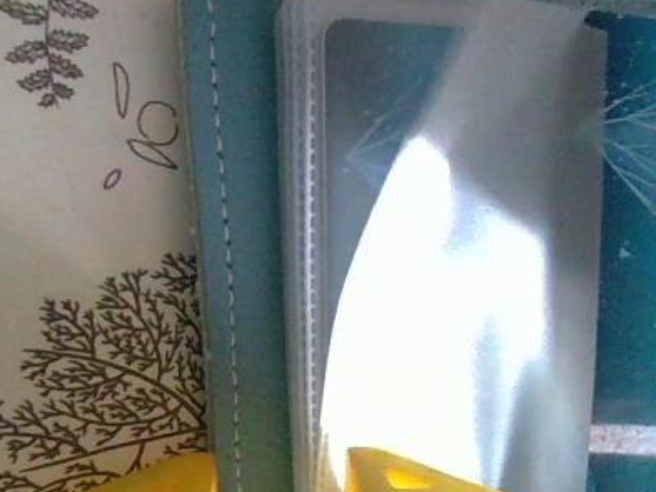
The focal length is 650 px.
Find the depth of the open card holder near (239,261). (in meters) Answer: 0.087
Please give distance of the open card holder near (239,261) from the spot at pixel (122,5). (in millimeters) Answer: 37
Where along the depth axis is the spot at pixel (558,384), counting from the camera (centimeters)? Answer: 11.2
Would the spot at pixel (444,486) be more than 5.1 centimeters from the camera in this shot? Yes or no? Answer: Yes.
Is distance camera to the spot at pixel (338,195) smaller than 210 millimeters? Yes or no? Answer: Yes.
